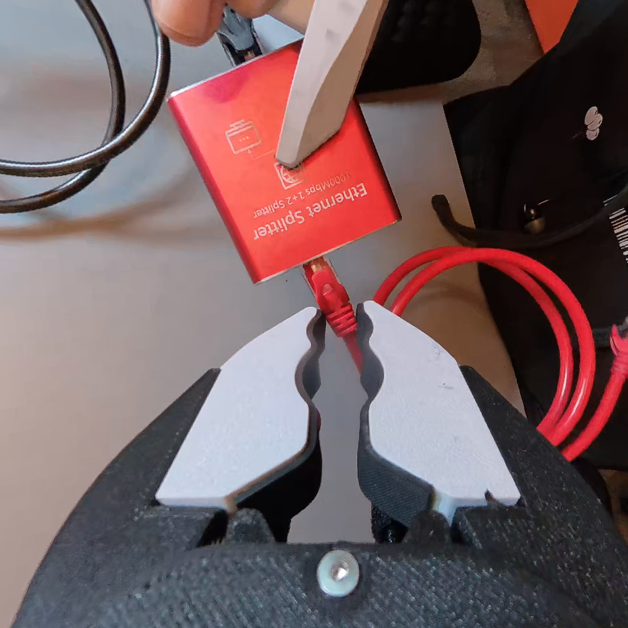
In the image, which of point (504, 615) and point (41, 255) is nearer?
point (504, 615)

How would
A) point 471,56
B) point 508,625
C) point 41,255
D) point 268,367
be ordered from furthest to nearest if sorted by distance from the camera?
point 471,56
point 41,255
point 268,367
point 508,625

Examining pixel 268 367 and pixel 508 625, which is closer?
pixel 508 625

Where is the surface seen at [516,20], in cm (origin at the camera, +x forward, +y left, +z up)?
(148.8, -85.4, 122.5)

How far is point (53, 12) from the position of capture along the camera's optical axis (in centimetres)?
19.7

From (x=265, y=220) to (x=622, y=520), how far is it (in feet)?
5.978

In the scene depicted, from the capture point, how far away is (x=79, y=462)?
16.8 cm

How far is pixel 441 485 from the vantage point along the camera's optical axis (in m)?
0.063

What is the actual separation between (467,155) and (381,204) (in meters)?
0.207

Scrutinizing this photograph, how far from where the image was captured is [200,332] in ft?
0.635

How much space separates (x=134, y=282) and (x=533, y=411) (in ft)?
0.945

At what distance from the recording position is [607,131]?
218 millimetres

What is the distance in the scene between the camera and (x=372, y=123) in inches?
9.95

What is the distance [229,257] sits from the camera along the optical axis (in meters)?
0.205

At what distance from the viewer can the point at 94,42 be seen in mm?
201

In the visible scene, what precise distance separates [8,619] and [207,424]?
0.530 ft

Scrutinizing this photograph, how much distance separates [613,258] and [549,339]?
0.065m

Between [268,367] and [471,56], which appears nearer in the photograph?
[268,367]

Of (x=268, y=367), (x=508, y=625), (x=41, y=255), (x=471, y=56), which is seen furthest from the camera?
(x=471, y=56)

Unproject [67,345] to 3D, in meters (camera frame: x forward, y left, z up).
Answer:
(0.174, 0.114, -0.015)

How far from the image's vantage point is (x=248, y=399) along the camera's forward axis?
84 mm

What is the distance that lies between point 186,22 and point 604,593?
14.2 centimetres

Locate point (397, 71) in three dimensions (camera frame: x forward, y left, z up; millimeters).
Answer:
(251, -58, 168)
